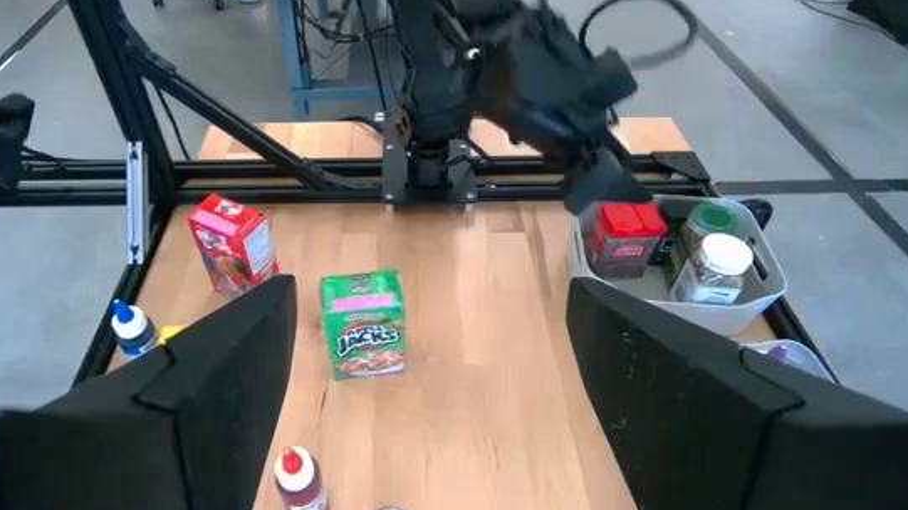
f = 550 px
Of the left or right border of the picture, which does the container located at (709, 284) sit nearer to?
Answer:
right
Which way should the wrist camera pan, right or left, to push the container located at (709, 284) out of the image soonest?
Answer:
left
